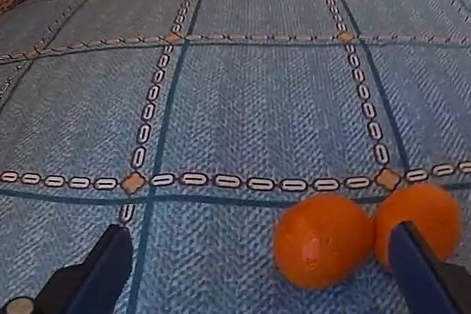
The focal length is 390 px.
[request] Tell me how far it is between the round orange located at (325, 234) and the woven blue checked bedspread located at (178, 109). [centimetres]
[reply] 12.0 cm
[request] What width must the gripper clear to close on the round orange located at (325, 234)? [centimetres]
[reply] 3.8 cm
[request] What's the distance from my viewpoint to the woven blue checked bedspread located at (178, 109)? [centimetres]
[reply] 21.5 cm
